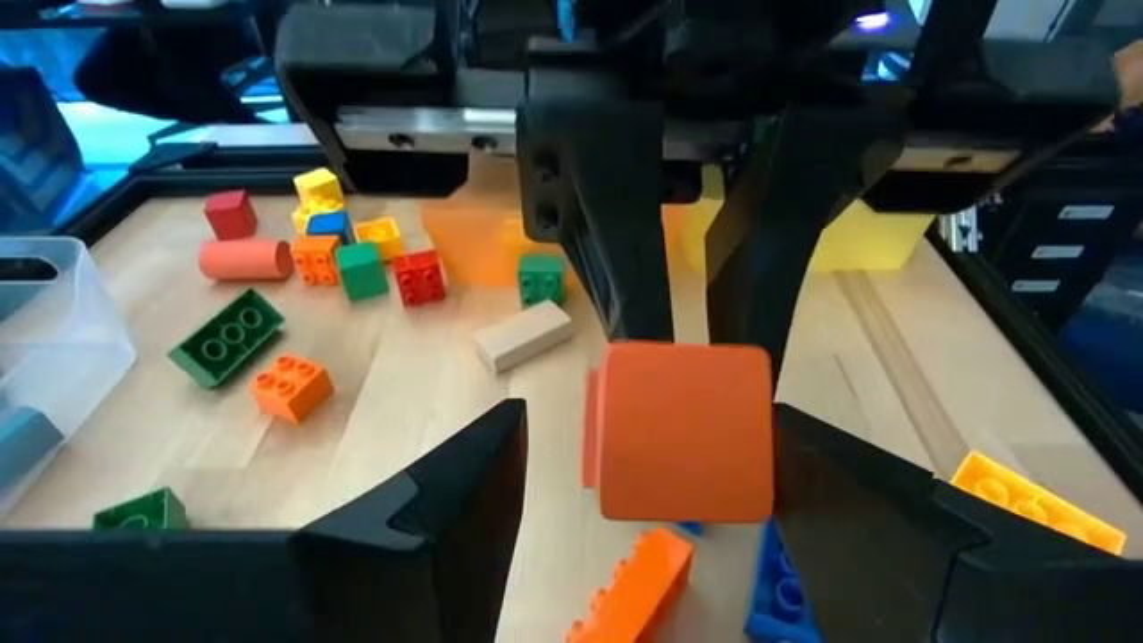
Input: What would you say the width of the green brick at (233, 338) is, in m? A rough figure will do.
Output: approx. 0.04 m
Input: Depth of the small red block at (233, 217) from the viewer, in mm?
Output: approx. 488 mm
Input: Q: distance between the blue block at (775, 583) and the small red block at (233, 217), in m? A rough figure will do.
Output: approx. 0.49 m
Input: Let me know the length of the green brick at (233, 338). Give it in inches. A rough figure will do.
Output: approx. 3 in
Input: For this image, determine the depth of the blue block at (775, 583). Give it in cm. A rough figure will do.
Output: approx. 24 cm
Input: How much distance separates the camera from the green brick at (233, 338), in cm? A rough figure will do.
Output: approx. 38 cm
